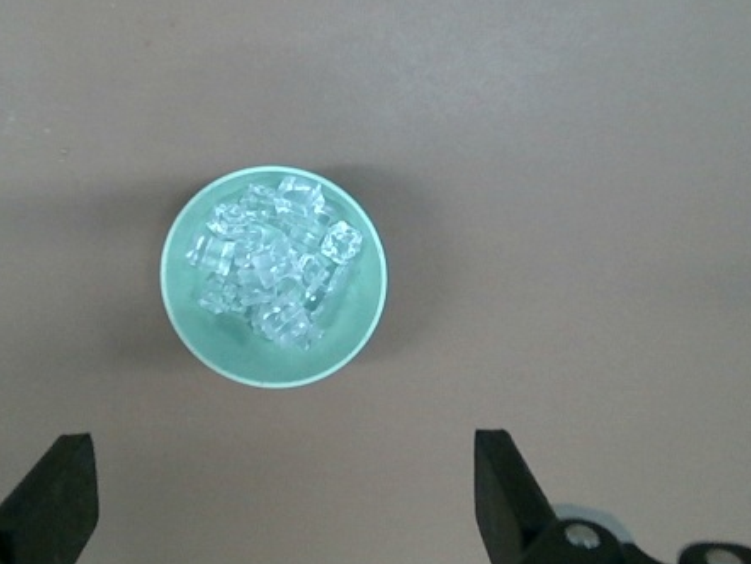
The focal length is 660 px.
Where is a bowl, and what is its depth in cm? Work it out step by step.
Position in the image: (225, 344)
Edge pixels: (160, 277), (386, 277)
Size in the image = 386 − 160 = 226 px
Real size ≈ 13.5 cm
Depth = focal length × real size ÷ size in the image = 660 × 13.5 ÷ 226 = 39.4 cm
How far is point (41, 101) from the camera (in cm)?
43.4
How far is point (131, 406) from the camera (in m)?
0.462
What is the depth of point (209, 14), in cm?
42.3
